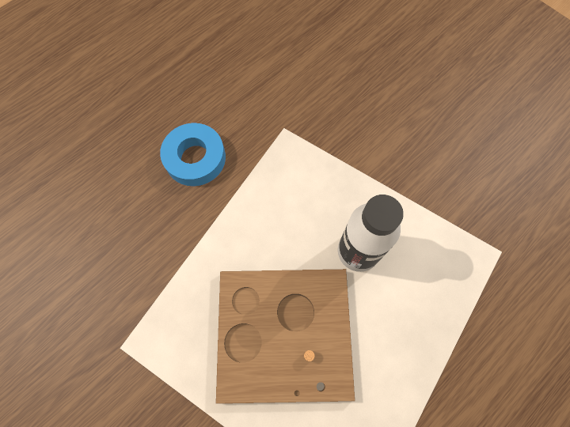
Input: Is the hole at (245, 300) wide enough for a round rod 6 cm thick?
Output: nope
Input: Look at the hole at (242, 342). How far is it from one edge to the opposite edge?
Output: 4 cm
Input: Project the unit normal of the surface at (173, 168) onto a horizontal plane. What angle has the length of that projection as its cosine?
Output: 89 deg
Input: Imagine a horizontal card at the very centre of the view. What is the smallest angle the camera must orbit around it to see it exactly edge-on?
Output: 71 deg
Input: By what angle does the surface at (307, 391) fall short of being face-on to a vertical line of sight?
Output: 0 deg
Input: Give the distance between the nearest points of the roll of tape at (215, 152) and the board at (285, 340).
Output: 10 cm
